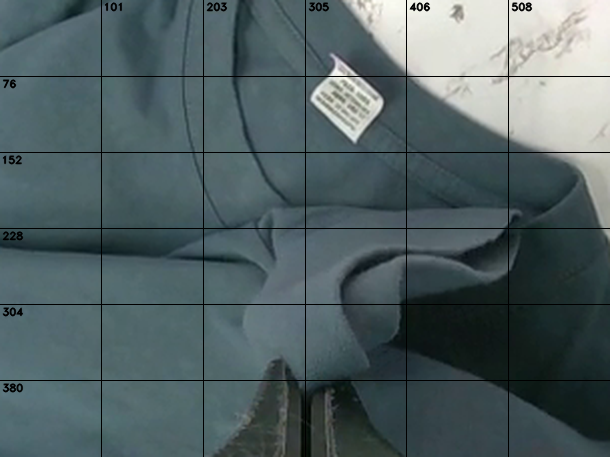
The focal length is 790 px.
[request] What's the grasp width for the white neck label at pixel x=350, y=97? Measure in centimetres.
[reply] 3 cm
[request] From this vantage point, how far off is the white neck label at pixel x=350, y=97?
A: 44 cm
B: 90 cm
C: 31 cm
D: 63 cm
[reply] C
